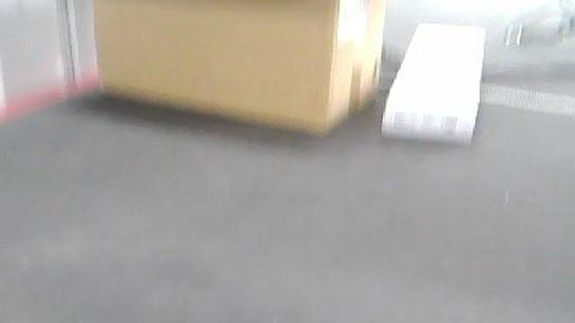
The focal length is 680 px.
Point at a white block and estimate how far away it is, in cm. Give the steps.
Pixel: (434, 93)
Edge pixels: (395, 77), (480, 86)
Size in the image = √((480 − 395)² + (86 − 77)²) = 85 px
Real size ≈ 14.2 cm
Depth = focal length × real size ÷ size in the image = 680 × 14.2 ÷ 85 = 113.6 cm
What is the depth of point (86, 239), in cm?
77.0
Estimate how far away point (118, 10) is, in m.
1.183
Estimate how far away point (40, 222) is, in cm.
80.2
